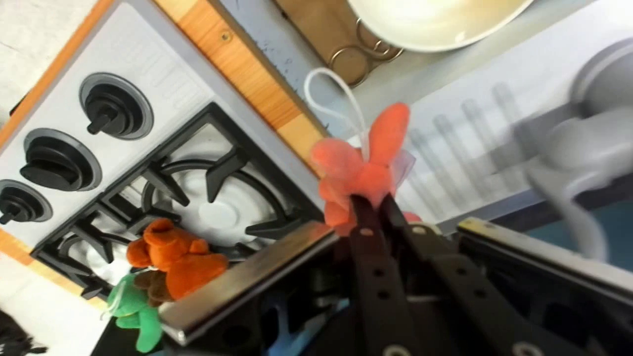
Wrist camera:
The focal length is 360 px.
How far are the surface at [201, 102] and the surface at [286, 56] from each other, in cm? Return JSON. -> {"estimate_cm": 7.1}
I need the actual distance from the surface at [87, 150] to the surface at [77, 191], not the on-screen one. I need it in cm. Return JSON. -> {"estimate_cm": 5.1}
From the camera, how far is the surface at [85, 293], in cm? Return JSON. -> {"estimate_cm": 36.6}
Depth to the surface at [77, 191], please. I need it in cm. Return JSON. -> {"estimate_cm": 29.8}
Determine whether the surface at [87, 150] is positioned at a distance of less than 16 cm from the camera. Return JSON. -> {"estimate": false}
